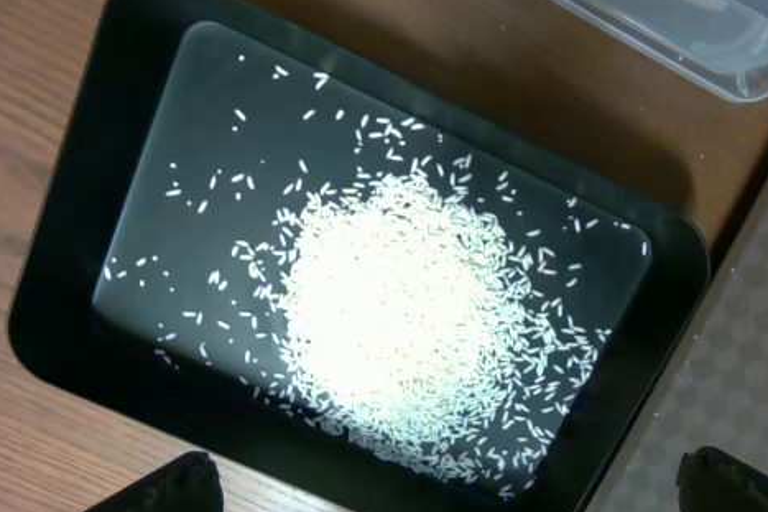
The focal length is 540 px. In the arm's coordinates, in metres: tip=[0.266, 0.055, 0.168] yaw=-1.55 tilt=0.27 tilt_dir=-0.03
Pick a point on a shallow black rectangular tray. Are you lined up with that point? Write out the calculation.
Shallow black rectangular tray: at (71, 351)
Where the gripper would land: (439, 293)
Offset right in the picture: about -0.180 m
Offset up in the picture: about -0.028 m
Picture right, in the arm's axes = (cos(yaw), sin(yaw)) = (cos(-1.55), sin(-1.55)) = (0.021, -1.000)
Picture up, in the arm's axes = (-sin(yaw), cos(yaw)) = (1.000, 0.021)
Move = offset right * picture right + offset up * picture up = -0.180 * (0.021, -1.000) + (-0.028) * (1.000, 0.021) = (-0.032, 0.179) m
Goal = tip + move = (0.266, 0.055) + (-0.032, 0.179) = (0.234, 0.234) m
Length of the move = sqrt((-0.032)^2 + 0.179^2) = 0.182 m
Lined up (within 0.02 m)? 0.182 >= 0.02, so no
